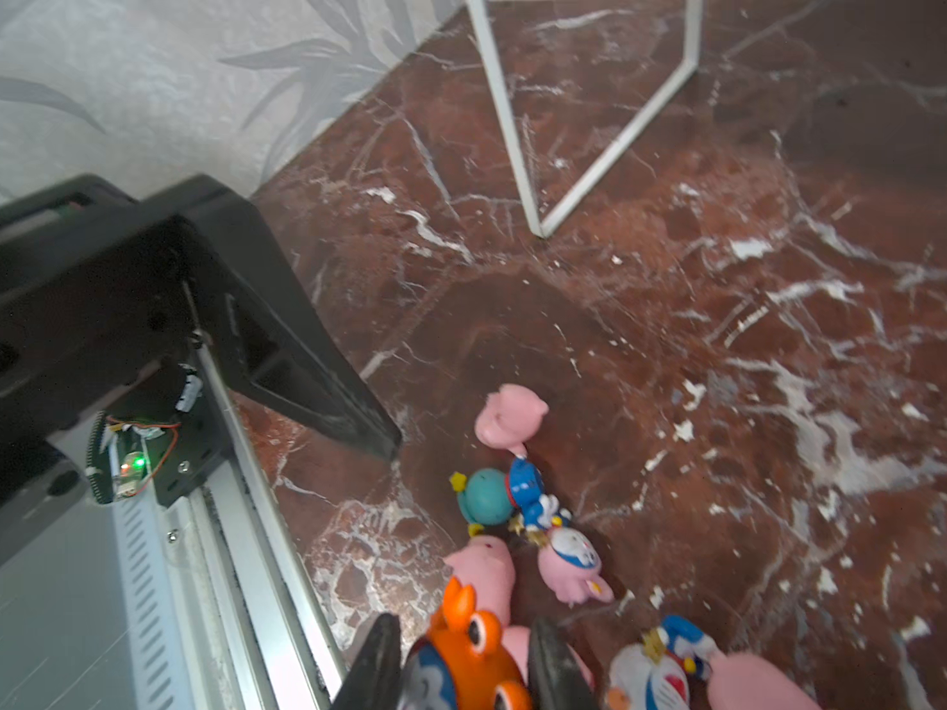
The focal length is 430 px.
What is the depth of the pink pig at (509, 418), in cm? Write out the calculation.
Actual size ≈ 3.6 cm
Edge pixels: (495, 447), (525, 387)
Size in the image = √((525 − 495)² + (447 − 387)²) = 67 px
Depth = focal length × actual size / size in the image = 430 × 3.6 / 67 = 23.1 cm
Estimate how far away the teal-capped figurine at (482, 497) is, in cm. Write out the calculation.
Actual size ≈ 2.9 cm
Edge pixels: (459, 506), (506, 489)
Size in the image = √((506 − 459)² + (506 − 489)²) = 50 px
Depth = focal length × actual size / size in the image = 430 × 2.9 / 50 = 24.9 cm
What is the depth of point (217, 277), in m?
0.119
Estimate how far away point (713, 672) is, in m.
0.169
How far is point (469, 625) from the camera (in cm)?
8.6
